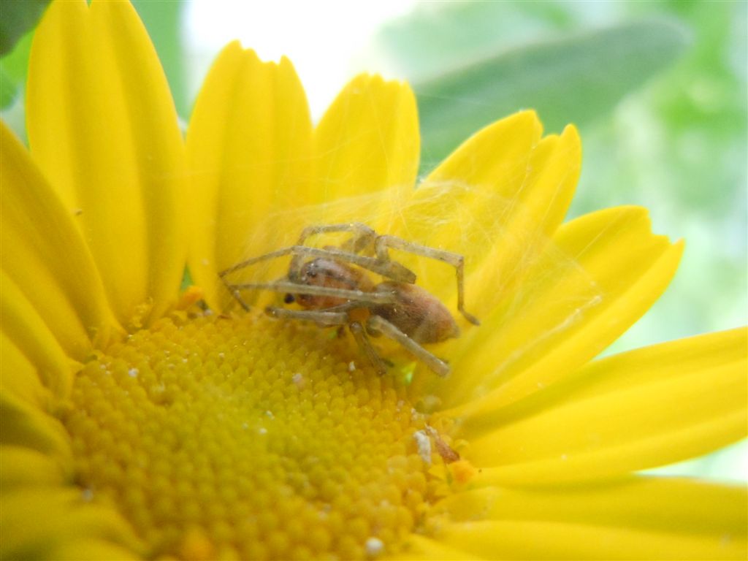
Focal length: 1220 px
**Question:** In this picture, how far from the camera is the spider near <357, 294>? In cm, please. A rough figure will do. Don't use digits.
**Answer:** six centimetres

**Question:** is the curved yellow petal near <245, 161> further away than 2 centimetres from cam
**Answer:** yes

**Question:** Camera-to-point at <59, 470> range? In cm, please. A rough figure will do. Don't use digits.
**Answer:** five centimetres

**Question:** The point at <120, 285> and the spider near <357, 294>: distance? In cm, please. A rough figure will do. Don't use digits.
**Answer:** one centimetre

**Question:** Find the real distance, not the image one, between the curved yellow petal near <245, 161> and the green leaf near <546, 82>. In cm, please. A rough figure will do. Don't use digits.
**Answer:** two centimetres

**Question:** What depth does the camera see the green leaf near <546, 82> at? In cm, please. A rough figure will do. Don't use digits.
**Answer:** seven centimetres

